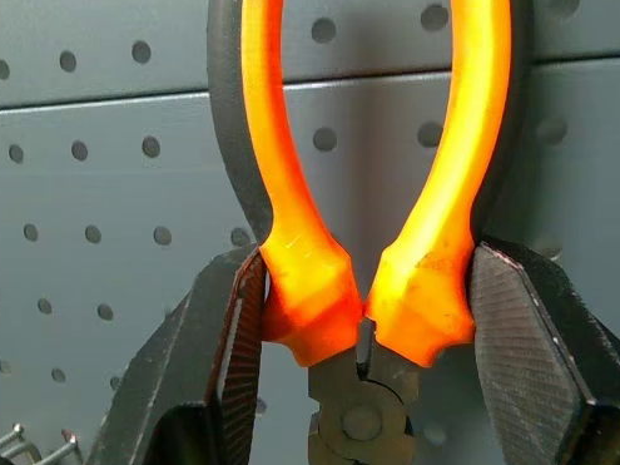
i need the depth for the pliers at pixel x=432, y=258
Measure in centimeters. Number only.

8.3

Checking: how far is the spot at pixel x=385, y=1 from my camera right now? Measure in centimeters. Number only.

10.8

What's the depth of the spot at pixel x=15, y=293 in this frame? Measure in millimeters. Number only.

165

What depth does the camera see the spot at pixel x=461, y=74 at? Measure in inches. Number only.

3.2

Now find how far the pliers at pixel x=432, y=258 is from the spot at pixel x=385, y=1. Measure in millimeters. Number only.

61

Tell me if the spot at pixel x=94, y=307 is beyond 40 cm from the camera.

no

